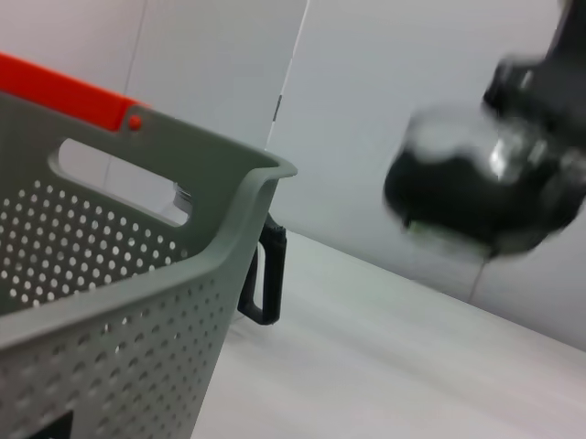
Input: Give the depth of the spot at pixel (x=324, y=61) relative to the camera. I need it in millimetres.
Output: I'd say 884mm.
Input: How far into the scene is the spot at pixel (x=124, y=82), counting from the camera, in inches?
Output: I'd estimate 22in.
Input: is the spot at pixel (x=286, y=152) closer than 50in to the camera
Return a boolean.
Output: true
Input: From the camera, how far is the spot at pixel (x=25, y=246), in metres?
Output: Estimated at 0.38m.
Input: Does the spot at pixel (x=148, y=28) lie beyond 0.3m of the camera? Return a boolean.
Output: true
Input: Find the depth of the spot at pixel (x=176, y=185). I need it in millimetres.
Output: Looks like 347mm.
